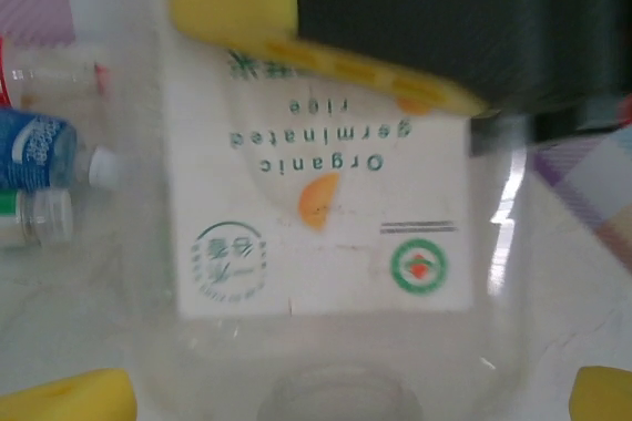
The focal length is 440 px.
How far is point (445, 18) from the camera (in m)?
0.061
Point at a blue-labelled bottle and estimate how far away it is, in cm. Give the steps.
Location: (42, 154)
Opposite edges: (59, 119), (59, 187)
Apparent size = 187 - 119 = 68 px
True size: about 5.2 cm
Distance from the camera = focal length * true size / apparent size = 440 * 5.2 / 68 = 33.6 cm
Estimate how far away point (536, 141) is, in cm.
10.3
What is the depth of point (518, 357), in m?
0.419
